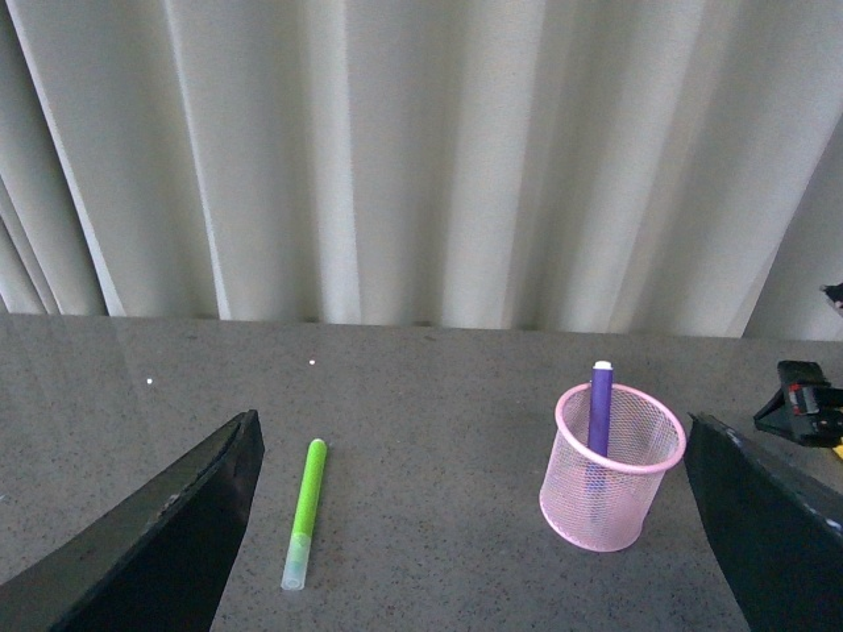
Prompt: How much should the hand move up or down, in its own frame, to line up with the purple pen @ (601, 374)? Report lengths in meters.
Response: down: 0.159 meters

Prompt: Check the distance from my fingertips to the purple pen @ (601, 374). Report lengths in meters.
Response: 0.315 meters

